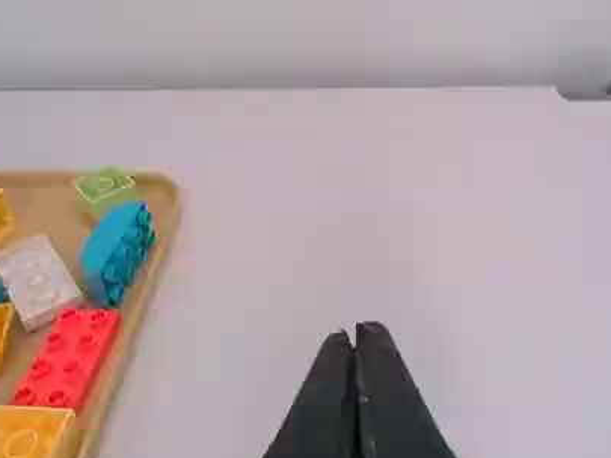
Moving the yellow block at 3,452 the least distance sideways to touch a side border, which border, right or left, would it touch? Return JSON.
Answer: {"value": "left"}
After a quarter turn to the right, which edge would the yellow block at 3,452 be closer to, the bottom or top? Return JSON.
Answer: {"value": "top"}
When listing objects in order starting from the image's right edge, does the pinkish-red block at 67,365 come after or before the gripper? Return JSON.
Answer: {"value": "after"}
